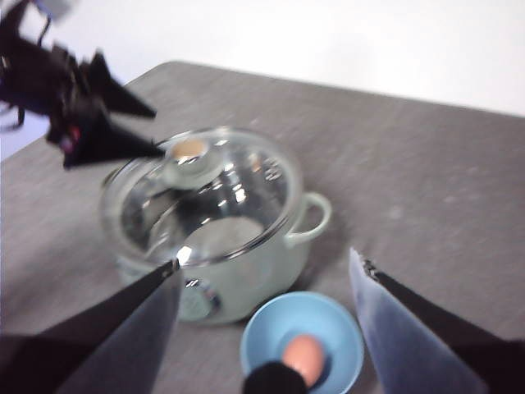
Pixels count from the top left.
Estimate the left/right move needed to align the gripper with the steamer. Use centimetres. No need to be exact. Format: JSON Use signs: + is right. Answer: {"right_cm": -2}
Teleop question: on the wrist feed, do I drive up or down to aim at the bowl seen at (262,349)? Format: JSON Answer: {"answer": "down"}
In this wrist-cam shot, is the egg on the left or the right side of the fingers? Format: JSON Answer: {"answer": "right"}
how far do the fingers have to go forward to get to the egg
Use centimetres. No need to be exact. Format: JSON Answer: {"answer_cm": 18}
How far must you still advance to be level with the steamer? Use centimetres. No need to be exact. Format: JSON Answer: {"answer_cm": 21}
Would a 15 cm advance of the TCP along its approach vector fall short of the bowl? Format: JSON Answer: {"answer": true}
